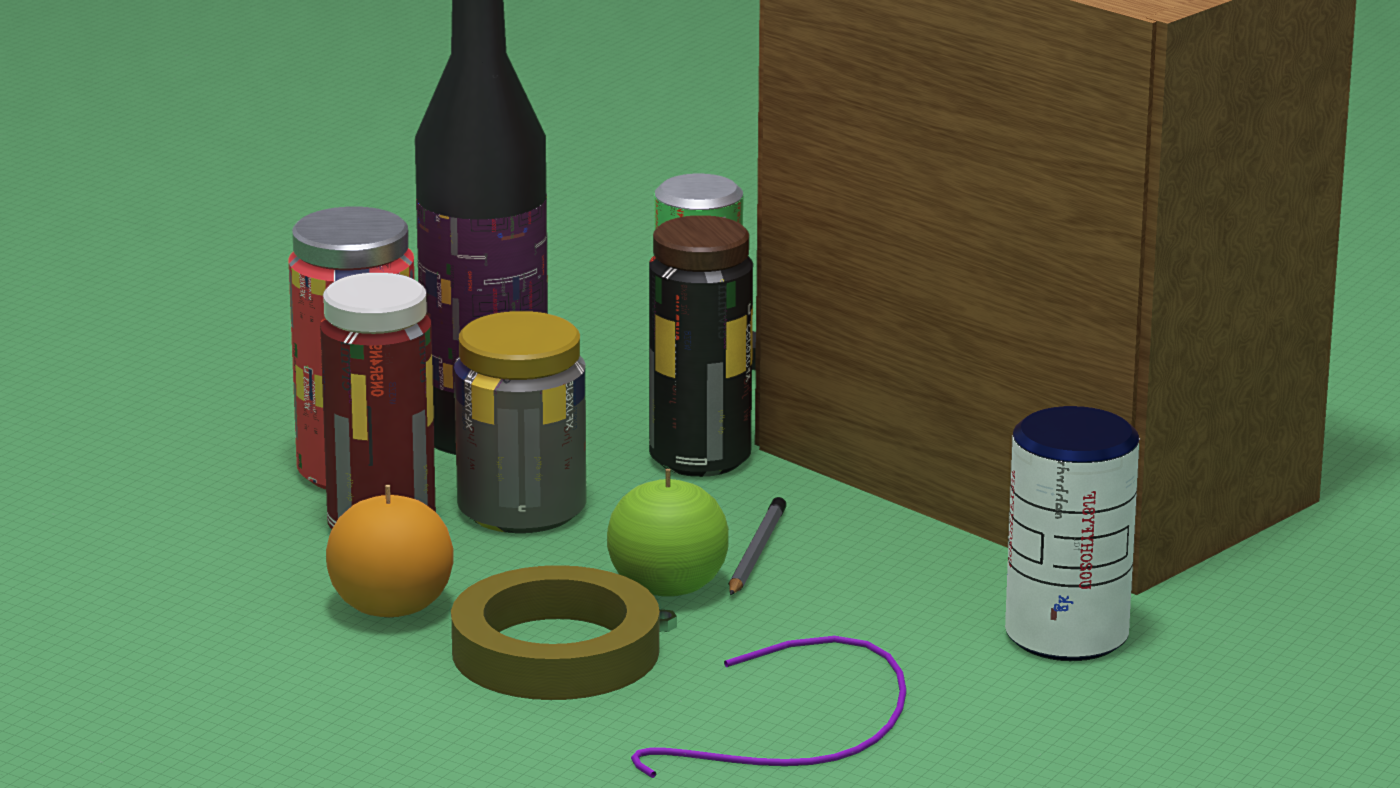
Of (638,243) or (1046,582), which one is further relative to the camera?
(638,243)

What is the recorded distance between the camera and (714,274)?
2252mm

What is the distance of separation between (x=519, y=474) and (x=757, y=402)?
0.611 ft

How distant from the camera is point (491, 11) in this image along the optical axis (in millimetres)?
2244

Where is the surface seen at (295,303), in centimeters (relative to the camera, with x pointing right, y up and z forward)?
(-23.0, 5.1, 224.6)

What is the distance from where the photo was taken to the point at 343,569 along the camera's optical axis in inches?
82.98

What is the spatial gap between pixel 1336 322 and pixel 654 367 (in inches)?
19.44

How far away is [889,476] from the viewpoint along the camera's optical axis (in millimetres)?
2268

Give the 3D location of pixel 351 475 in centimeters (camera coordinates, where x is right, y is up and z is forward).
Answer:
(-19.3, -4.5, 219.5)

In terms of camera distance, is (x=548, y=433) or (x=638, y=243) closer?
(x=548, y=433)

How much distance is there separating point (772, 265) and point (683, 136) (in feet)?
1.859

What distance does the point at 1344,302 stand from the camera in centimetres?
255.5

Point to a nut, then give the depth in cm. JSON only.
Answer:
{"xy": [667, 620], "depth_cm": 211.9}

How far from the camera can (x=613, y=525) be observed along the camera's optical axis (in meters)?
2.143

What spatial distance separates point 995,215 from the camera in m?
2.152

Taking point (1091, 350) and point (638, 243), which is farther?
point (638, 243)

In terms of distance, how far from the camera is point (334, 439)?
7.198ft

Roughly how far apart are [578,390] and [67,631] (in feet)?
1.033
